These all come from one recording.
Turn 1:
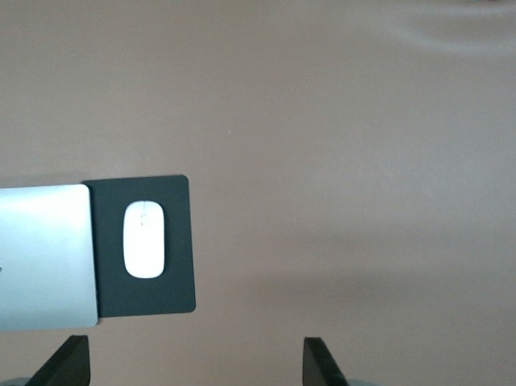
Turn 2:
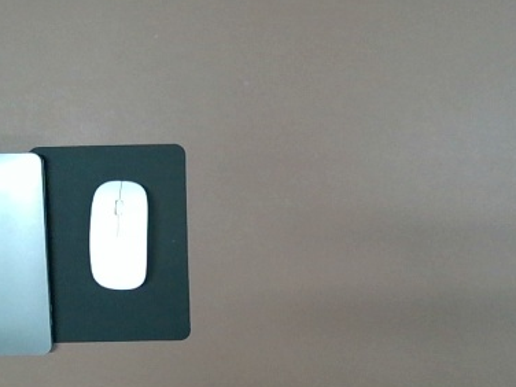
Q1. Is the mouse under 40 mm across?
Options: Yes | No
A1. No

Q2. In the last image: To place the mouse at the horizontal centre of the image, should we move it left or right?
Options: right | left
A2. right

